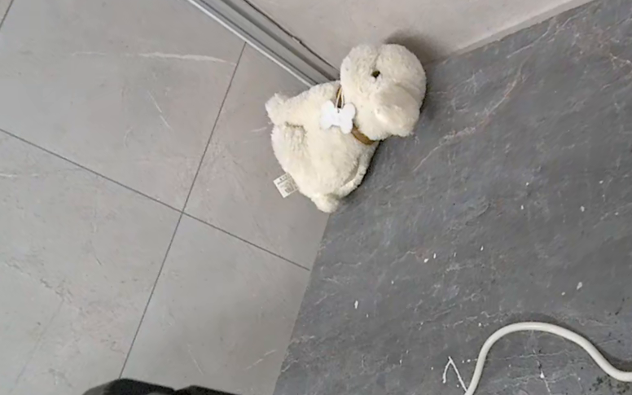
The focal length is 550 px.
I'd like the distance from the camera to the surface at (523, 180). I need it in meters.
about 0.529m

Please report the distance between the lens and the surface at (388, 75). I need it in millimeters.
about 721mm

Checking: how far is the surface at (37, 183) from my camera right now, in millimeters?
about 784mm

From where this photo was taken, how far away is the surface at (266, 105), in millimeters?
about 860mm

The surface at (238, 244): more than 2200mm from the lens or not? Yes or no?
no

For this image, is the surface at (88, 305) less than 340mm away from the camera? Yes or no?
no

